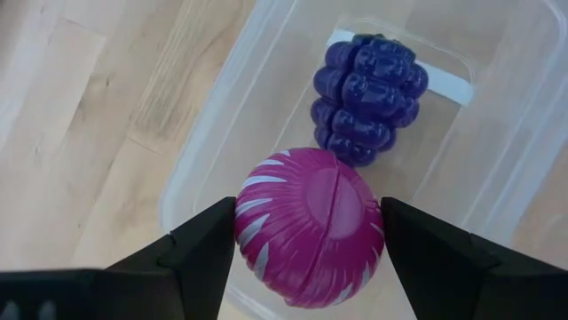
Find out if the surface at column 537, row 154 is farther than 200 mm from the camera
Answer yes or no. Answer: No
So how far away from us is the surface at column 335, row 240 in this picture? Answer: 87 mm
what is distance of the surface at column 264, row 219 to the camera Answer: 90 mm
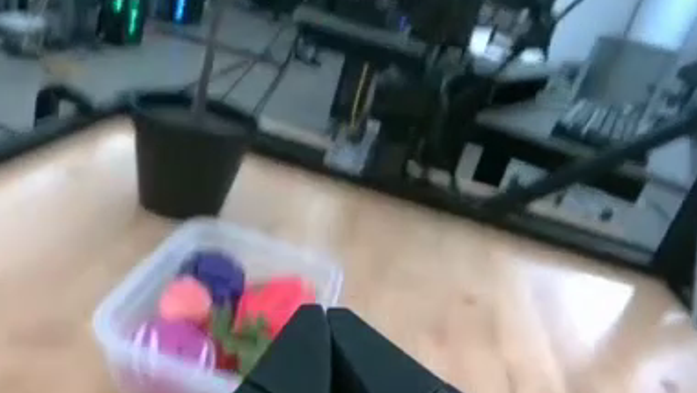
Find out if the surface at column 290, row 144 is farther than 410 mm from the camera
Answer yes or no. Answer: Yes
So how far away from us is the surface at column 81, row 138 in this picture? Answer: 667 mm
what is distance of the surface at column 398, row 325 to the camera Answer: 487 mm
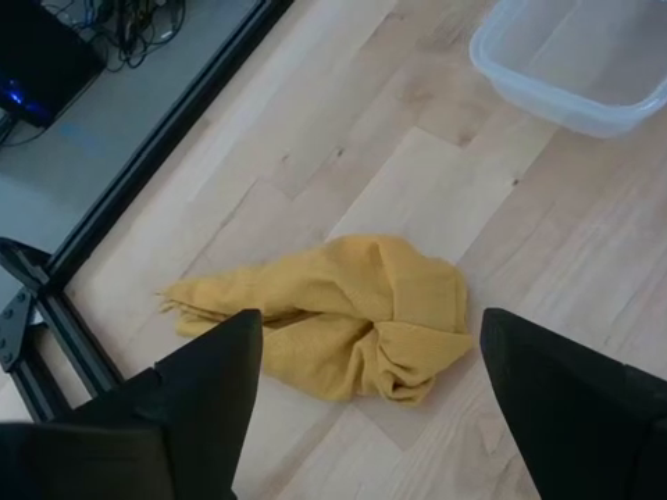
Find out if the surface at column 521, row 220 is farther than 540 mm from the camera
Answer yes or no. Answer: No
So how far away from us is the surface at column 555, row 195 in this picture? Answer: 291 mm
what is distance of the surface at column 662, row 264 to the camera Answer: 253 mm
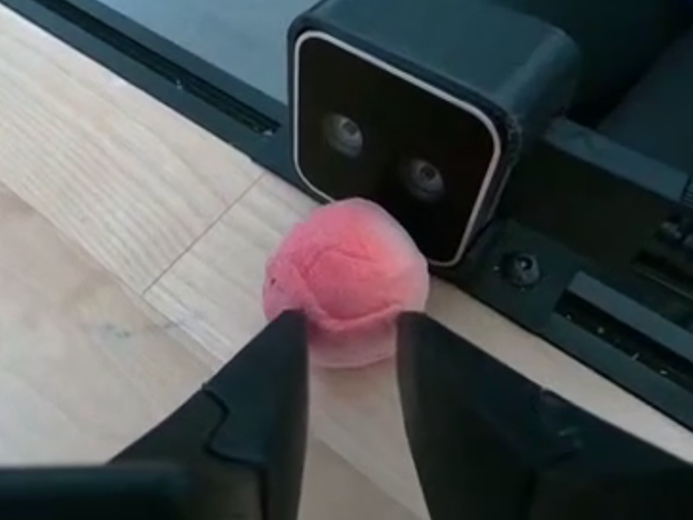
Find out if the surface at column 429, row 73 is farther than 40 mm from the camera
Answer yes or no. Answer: Yes
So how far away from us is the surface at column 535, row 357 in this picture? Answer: 129 mm
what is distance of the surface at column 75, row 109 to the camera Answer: 167 mm
